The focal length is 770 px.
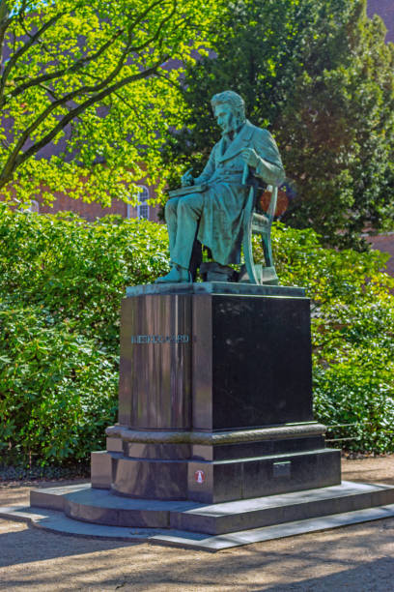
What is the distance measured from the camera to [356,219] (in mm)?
22703

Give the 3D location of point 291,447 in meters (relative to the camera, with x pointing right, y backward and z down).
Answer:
(0.89, -7.23, 1.42)

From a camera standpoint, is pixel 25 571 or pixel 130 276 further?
pixel 130 276

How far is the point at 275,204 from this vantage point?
8.06m

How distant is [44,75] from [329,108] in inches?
334

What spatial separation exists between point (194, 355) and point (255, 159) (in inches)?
82.5

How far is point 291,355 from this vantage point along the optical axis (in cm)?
751

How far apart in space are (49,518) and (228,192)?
3.52 m

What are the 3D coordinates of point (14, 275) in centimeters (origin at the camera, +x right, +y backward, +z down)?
(-274, -1147, -31)

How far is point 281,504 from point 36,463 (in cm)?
462

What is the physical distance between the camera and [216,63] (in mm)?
23016

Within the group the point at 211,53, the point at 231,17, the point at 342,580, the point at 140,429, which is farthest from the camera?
the point at 211,53

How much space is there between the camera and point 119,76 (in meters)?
21.2

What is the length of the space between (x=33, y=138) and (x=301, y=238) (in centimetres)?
1627

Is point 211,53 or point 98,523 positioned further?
point 211,53

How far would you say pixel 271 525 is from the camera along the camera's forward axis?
6.26 meters

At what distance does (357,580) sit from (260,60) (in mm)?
19611

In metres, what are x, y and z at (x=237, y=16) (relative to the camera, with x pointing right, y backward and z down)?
(1.19, -22.77, -8.27)

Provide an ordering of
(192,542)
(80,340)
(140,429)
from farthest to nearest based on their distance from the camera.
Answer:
1. (80,340)
2. (140,429)
3. (192,542)

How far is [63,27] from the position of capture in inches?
824

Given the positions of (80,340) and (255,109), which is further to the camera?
(255,109)

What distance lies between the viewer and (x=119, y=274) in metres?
11.4

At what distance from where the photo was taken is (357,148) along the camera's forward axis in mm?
21859
